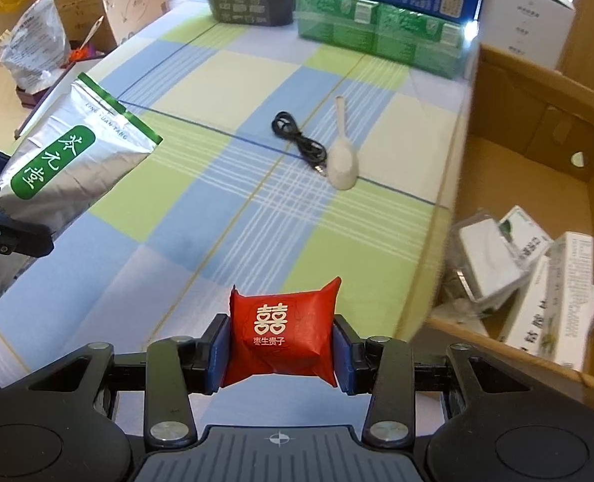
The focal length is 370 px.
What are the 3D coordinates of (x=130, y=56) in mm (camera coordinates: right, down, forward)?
(-256, -294, 501)

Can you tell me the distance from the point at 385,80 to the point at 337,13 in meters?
0.12

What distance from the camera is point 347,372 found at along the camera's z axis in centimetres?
9.8

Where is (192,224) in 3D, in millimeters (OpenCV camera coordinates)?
(-99, -16, 346)

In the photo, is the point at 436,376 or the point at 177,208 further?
the point at 177,208

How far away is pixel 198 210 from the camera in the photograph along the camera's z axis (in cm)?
35.3

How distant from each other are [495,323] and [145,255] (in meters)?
0.31

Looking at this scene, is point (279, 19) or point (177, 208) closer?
point (177, 208)

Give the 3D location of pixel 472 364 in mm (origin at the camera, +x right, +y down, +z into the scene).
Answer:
(45, 30, 83)

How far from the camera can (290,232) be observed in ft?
1.13

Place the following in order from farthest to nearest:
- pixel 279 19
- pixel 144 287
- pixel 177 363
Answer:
pixel 279 19
pixel 144 287
pixel 177 363

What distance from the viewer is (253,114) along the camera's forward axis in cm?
42.2

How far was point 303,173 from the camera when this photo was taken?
0.38 meters

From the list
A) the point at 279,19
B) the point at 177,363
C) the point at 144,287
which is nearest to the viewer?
the point at 177,363

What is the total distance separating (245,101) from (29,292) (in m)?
0.33

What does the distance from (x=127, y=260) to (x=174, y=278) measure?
5.2cm

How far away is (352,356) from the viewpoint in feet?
0.32

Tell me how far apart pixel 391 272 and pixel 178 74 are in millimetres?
384

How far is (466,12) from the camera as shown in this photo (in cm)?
39.9

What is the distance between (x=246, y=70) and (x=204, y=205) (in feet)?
0.74

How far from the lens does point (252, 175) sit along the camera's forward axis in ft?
1.24

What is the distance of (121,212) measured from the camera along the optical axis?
0.35m

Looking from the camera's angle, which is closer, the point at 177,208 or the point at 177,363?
the point at 177,363
